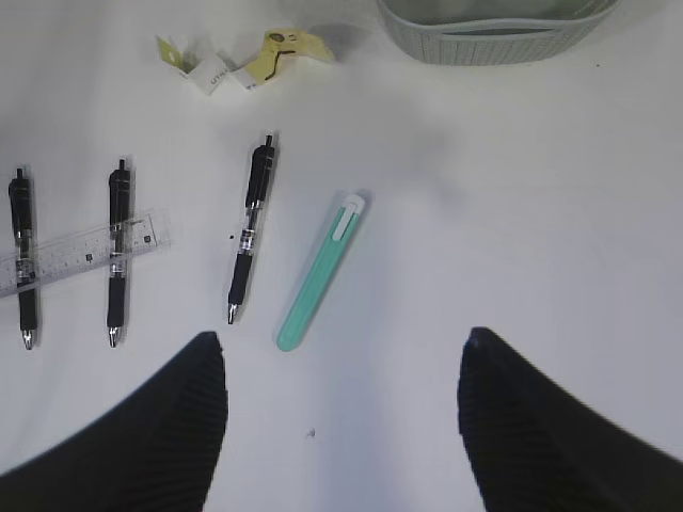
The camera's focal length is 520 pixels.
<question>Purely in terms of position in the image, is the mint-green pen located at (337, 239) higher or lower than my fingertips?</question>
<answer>The mint-green pen located at (337, 239) is higher in the image.</answer>
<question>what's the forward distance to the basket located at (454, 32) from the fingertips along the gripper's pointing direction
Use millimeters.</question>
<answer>I'd say 220 millimeters.</answer>
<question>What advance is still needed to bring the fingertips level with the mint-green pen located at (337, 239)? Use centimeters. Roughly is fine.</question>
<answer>Approx. 25 centimeters.</answer>
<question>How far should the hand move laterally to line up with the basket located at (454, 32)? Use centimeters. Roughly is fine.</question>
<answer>Looks like 7 centimeters to the right.</answer>
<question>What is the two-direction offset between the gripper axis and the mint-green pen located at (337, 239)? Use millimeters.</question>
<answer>The gripper should go 4 millimeters to the right and 87 millimeters down.</answer>
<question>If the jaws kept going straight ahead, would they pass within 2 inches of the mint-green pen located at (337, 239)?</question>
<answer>No.</answer>
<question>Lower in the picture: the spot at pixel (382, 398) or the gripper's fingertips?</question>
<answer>The spot at pixel (382, 398) is lower in the picture.</answer>
